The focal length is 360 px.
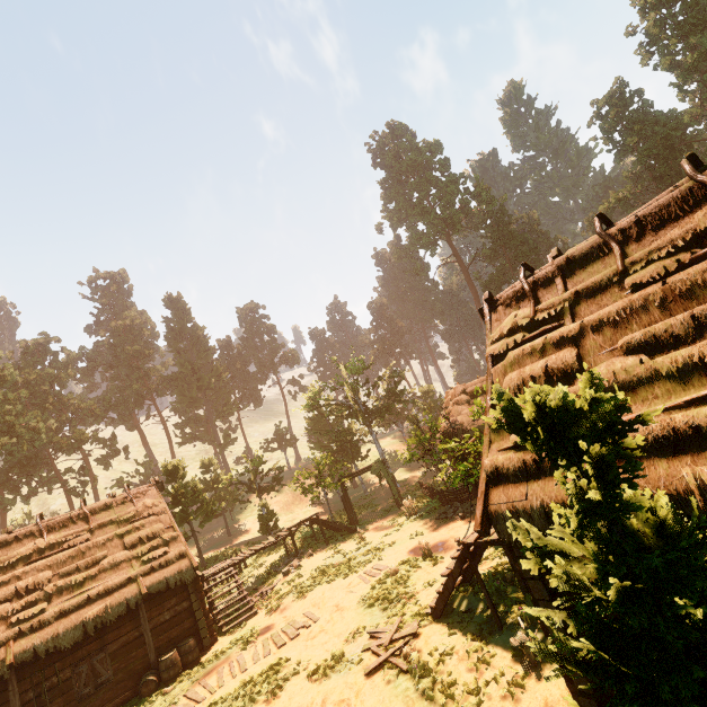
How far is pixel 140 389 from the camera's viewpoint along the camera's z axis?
5144 cm

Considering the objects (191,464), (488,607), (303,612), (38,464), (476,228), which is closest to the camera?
(488,607)

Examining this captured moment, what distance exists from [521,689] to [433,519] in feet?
43.9

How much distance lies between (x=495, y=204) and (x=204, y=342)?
167ft

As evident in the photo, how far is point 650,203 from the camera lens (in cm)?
770

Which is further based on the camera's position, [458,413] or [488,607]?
[458,413]

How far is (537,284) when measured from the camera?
9.35 meters

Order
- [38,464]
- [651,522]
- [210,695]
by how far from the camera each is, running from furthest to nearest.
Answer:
[38,464] > [210,695] > [651,522]

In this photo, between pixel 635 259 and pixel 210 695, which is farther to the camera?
pixel 210 695

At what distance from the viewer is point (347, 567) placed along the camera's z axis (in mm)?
17917

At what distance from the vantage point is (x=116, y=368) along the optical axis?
175 ft

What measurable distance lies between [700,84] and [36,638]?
242 ft

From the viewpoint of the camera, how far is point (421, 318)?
219 ft

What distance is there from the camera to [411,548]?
683 inches

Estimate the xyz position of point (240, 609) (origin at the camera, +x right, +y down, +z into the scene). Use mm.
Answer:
(-5891, 13351, 18872)

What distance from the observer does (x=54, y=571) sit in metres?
15.3

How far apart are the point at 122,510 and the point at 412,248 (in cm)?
5483

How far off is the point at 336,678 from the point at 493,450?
8.18 m

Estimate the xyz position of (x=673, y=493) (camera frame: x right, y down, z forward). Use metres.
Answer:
(4.21, 1.83, 4.79)

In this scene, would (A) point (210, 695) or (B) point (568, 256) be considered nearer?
(B) point (568, 256)

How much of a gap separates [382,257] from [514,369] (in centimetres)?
6988

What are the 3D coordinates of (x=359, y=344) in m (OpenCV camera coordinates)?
(1.11, -1.85, 71.56)

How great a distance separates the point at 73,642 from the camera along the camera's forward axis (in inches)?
526
